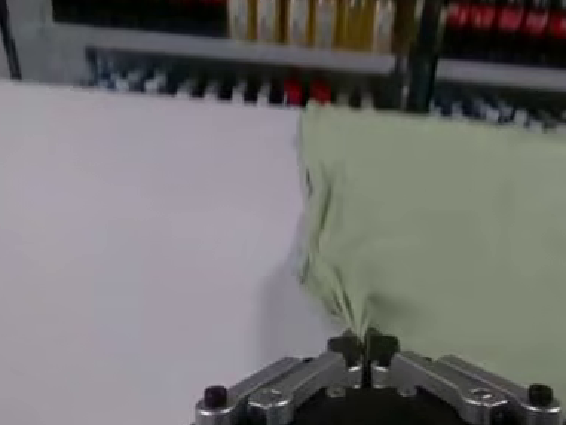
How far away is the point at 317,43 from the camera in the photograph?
126.3 cm

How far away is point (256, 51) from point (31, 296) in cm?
104.7

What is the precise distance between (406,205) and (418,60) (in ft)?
2.817

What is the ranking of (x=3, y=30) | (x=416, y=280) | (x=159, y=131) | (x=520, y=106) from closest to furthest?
(x=416, y=280) → (x=159, y=131) → (x=3, y=30) → (x=520, y=106)

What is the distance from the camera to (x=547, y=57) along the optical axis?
126.0cm

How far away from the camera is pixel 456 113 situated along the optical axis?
1.390 meters

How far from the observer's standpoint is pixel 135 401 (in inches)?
9.68

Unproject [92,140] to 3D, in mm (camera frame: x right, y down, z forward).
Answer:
(-186, -71, 505)

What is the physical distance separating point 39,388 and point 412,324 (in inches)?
8.08

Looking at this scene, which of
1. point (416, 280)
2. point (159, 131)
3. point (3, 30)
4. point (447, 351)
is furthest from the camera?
point (3, 30)

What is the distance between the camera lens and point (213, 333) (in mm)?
287

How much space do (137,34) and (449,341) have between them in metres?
1.163

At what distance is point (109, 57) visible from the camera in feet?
5.113

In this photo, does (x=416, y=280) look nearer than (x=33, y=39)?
Yes

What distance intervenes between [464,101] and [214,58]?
774mm

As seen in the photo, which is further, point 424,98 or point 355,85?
point 355,85

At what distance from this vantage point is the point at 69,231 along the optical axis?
36.8 centimetres

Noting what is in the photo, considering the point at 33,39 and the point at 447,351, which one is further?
the point at 33,39

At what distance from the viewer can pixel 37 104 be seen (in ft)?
1.886

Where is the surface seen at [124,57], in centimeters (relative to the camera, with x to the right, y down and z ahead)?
(-47.8, -47.2, 155.2)

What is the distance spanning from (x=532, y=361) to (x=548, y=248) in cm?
14.0

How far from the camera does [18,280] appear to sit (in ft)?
1.053

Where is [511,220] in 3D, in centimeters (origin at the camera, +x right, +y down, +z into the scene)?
(20.2, 0.7, 41.1)
